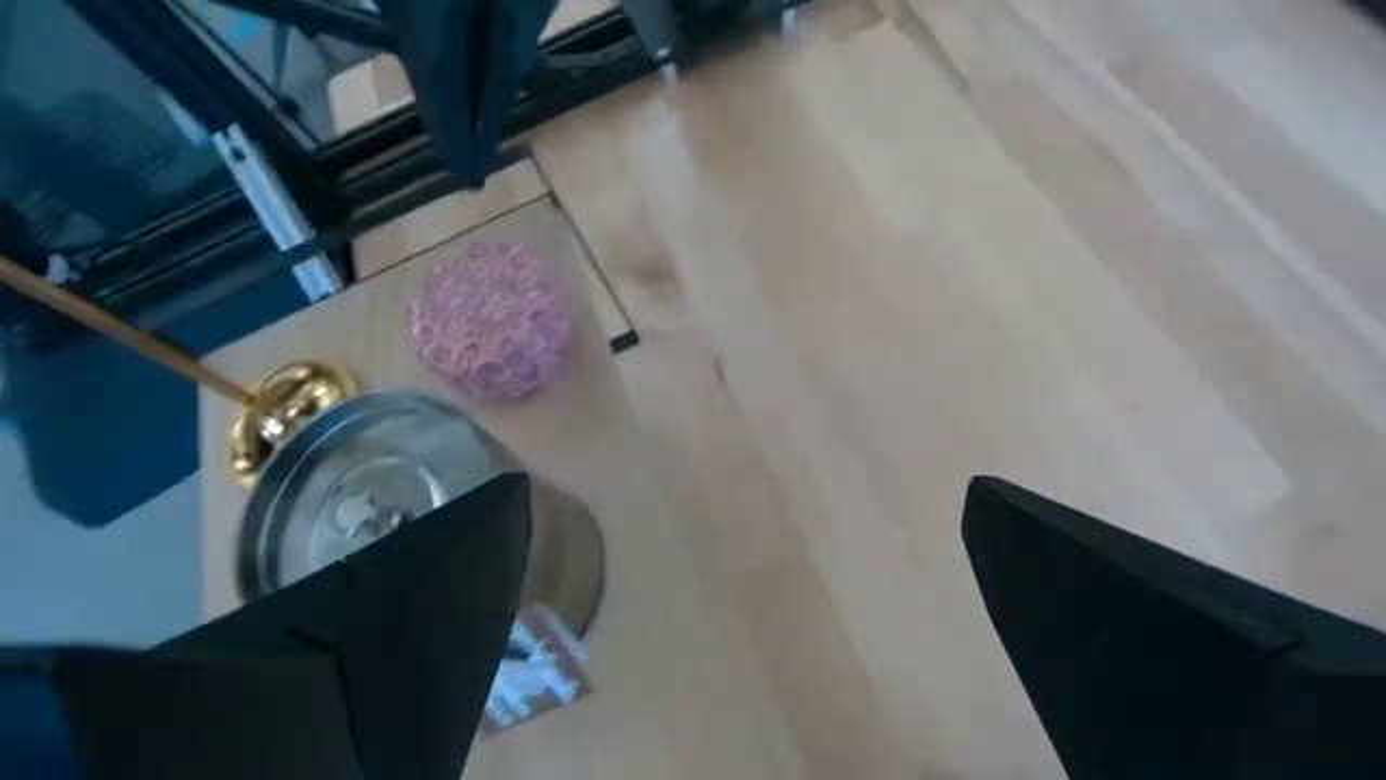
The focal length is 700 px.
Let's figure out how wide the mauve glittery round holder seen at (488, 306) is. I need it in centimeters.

6.0 centimeters

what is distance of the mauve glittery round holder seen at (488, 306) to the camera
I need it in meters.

0.276 meters

